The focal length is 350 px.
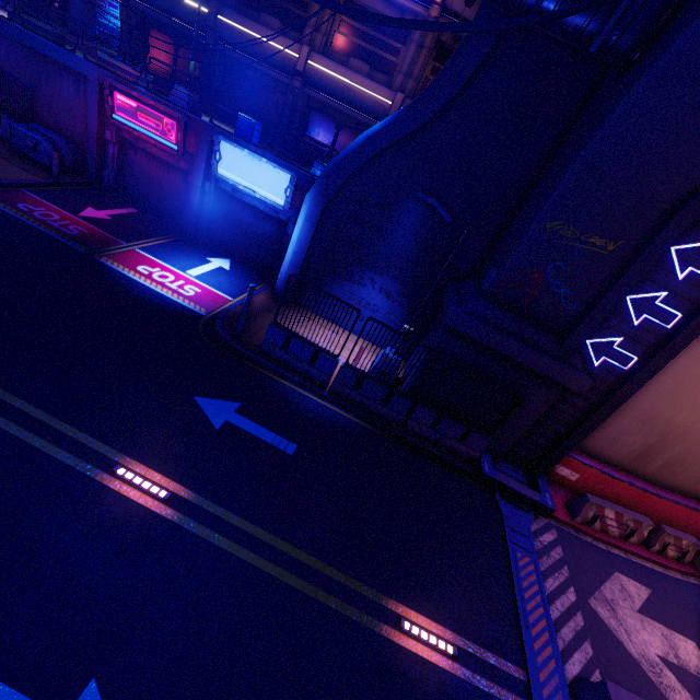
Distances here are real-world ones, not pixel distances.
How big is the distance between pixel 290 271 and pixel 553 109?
32.9ft

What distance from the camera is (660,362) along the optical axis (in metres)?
9.45

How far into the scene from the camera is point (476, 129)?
10914mm

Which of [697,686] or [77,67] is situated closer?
[697,686]

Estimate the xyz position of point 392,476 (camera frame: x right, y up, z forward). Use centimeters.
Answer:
(115, -346, 959)

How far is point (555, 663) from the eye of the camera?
718 cm

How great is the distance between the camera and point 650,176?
7965 mm

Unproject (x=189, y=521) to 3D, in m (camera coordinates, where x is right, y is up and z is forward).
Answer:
(-3.02, -3.23, 6.61)

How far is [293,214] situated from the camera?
15273 mm

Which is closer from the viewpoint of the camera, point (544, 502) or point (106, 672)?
point (106, 672)

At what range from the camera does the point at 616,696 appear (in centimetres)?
633

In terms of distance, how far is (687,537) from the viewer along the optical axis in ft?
36.8

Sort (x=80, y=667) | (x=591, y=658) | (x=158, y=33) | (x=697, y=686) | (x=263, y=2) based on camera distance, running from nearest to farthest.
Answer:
(x=80, y=667) < (x=591, y=658) < (x=697, y=686) < (x=263, y=2) < (x=158, y=33)

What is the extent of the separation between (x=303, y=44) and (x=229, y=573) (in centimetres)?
2136

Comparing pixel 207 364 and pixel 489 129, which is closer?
pixel 207 364

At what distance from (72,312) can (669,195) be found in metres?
15.3

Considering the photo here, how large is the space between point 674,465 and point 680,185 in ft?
30.7

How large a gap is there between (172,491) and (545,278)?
10344 mm

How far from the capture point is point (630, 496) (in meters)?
12.0

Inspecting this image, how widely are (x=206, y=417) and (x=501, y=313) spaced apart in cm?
849

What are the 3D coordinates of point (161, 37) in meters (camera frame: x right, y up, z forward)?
(-10.35, 17.13, 19.20)

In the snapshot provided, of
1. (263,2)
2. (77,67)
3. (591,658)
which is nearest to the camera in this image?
(591,658)

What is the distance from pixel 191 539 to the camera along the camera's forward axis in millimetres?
6367
